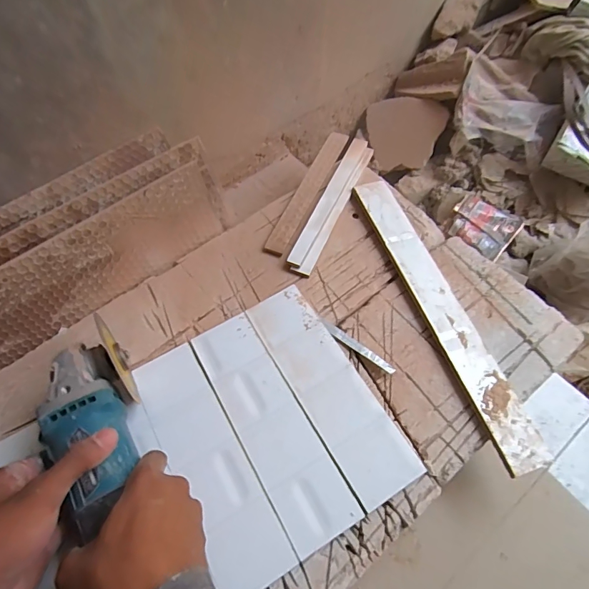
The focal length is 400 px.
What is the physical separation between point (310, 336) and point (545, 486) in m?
0.311

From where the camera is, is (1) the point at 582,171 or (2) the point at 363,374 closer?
(2) the point at 363,374

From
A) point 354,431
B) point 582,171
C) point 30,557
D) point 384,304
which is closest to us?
point 30,557

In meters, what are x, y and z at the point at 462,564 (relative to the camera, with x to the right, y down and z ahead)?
(0.176, 0.283, 0.424)

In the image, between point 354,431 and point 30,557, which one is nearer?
point 30,557

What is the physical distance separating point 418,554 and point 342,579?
4.37 inches

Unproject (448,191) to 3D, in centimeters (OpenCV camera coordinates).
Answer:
(27.1, -18.1, 71.4)

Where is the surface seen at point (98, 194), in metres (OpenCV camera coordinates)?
(-0.228, -0.117, 0.470)

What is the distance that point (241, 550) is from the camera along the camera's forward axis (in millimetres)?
368

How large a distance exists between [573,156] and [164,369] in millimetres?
675

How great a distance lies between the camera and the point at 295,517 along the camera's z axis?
0.379 m

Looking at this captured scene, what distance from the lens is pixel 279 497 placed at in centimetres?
38.6

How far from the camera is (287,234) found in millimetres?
545

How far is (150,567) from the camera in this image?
256 mm

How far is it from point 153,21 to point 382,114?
467mm

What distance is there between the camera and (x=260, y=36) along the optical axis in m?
0.541

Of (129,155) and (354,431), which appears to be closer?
(354,431)

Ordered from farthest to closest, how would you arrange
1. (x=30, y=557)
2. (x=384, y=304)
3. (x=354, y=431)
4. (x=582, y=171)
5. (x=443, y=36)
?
(x=443, y=36), (x=582, y=171), (x=384, y=304), (x=354, y=431), (x=30, y=557)

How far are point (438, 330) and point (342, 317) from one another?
0.366ft

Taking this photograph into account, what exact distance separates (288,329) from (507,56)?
65.0 centimetres

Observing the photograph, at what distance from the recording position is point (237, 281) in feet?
1.695

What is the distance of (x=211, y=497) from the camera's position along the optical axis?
39.0 centimetres

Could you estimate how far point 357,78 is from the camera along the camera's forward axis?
28.18 inches
